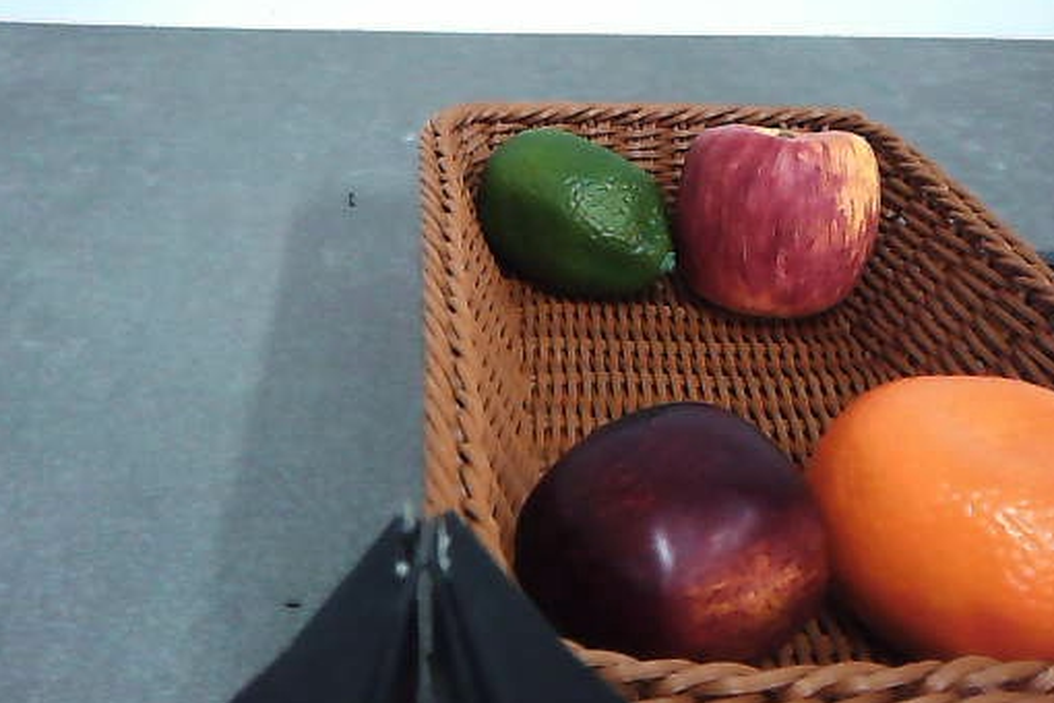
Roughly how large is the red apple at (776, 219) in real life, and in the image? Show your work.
Physical span ≈ 6.5 cm
Endpoints: (770, 314), (783, 131)
Span in the image = √((783 - 770)² + (314 - 131)²) = 183 px
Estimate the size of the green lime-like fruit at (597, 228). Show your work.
Physical span ≈ 8.1 cm
Endpoints: (483, 172), (672, 266)
Span in the image = √((672 - 483)² + (266 - 172)²) = 211 px
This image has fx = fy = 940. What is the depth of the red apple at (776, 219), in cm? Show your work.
Depth = focal length · physical span / span in the image = 940 · 6.5 / 183 = 33.4 cm
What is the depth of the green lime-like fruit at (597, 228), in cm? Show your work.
Depth = focal length · physical span / span in the image = 940 · 8.1 / 211 = 36.1 cm
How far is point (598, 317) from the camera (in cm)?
36.2
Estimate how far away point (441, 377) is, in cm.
24.0
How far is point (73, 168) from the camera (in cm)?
49.0
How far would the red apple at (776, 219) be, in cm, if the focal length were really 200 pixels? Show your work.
Depth = focal length · physical span / span in the image = 200 · 6.5 / 183 = 7.1 cm
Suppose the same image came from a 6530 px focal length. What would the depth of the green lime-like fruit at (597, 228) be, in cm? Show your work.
Depth = focal length · physical span / span in the image = 6530 · 8.1 / 211 = 250.7 cm
